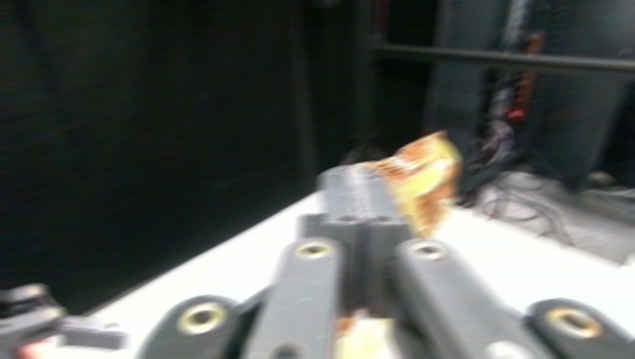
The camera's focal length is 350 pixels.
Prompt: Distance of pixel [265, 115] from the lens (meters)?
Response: 1.26 metres

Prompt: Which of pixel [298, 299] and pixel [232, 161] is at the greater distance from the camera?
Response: pixel [232, 161]

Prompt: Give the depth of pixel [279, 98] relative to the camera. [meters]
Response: 1.29 metres

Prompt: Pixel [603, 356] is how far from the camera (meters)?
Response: 0.05 metres

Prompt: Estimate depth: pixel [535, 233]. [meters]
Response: 1.42 metres

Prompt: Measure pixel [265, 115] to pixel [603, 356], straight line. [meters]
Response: 1.26 metres

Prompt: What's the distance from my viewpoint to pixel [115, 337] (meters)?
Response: 0.23 metres

